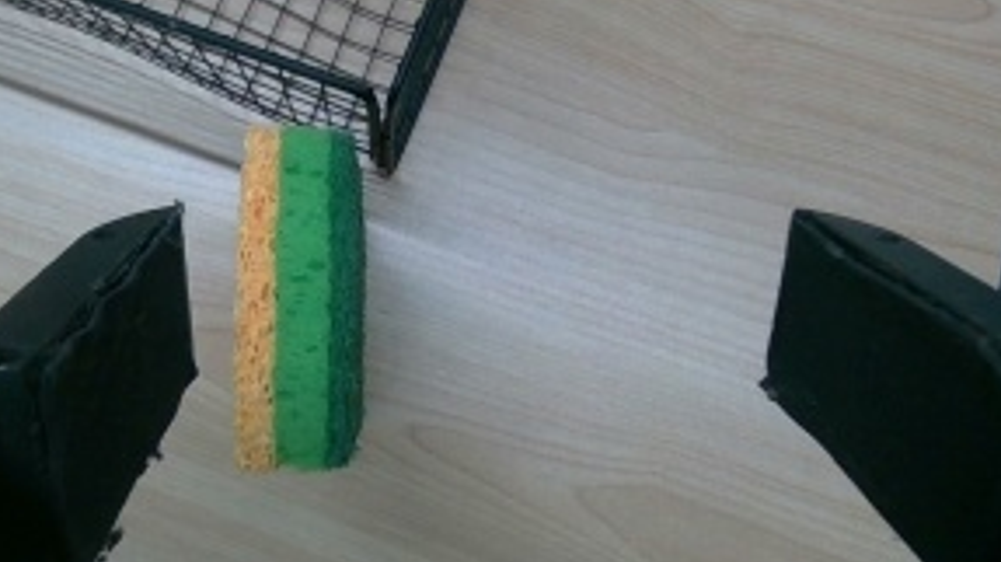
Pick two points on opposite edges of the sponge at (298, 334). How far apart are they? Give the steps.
True size ≈ 7.4 cm
Edge pixels: (298, 130), (298, 466)
Size in the image = 466 − 130 = 336 px
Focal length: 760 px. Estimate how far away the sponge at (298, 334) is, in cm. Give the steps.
Distance from the camera = focal length × true size / size in the image = 760 × 7.4 / 336 = 16.7 cm
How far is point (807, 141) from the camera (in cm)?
27.5
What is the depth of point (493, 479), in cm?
24.8
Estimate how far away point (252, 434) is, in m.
0.163
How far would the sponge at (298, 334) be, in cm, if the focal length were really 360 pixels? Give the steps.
Distance from the camera = focal length × true size / size in the image = 360 × 7.4 / 336 = 7.9 cm
